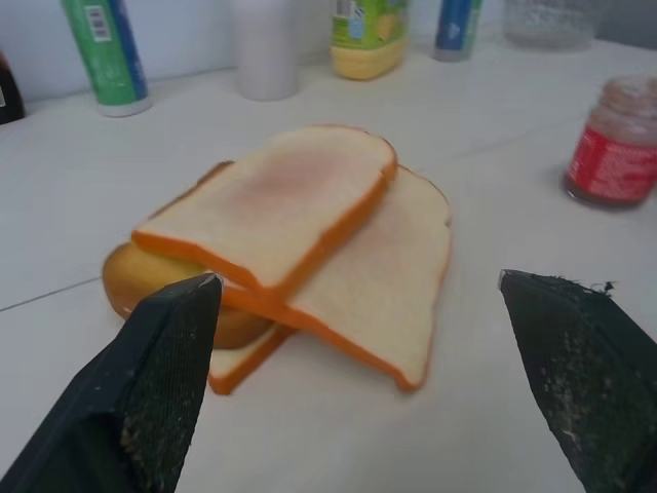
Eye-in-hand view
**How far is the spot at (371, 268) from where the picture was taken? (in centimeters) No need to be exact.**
about 21 centimeters

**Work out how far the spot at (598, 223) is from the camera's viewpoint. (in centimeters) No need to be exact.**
about 28 centimeters

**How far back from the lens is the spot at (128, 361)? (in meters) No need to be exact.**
about 0.06 meters

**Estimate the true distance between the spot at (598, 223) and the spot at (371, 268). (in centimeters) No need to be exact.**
about 18 centimeters

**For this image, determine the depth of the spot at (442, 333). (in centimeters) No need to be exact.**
about 21 centimeters

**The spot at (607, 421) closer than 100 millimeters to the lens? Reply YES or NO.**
YES

